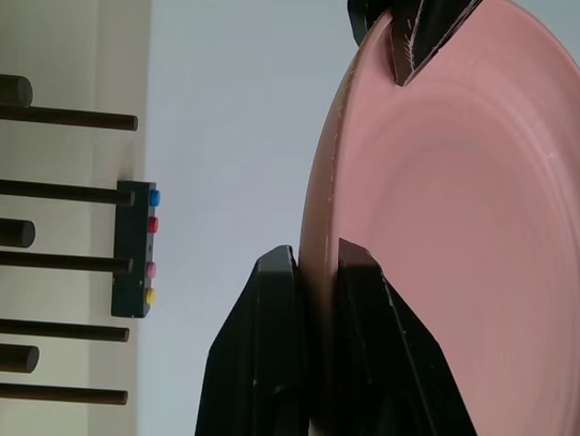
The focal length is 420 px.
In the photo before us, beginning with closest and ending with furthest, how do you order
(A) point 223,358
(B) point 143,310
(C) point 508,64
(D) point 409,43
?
(A) point 223,358 → (D) point 409,43 → (C) point 508,64 → (B) point 143,310

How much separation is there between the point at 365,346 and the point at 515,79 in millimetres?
149

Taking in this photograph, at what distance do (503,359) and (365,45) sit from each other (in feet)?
0.41

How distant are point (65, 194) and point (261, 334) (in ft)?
0.74

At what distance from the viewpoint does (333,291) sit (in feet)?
0.24

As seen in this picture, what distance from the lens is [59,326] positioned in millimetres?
240

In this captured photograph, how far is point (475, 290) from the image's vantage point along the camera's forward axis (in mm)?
152

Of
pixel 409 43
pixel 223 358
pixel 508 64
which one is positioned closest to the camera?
pixel 223 358

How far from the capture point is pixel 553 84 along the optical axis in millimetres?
176

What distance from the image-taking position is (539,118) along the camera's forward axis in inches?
7.19

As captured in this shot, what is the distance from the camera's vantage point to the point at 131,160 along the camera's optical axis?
60.4 centimetres

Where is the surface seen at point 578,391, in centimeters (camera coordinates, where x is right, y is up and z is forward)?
(11.9, -7.2, 17.8)

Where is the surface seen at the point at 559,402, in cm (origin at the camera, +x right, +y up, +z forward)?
(10.7, -7.3, 17.1)

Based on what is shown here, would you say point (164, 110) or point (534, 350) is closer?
point (534, 350)

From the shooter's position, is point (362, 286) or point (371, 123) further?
point (371, 123)

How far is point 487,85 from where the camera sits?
163 mm

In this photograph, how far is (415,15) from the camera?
99 millimetres

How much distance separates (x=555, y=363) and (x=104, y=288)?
1.498 feet

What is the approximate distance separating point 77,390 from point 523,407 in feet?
0.76

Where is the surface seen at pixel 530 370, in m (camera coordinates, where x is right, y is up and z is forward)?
(0.093, -0.059, 0.166)

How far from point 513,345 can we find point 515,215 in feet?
0.17

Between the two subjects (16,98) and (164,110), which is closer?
(16,98)

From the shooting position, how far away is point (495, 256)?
0.16 meters
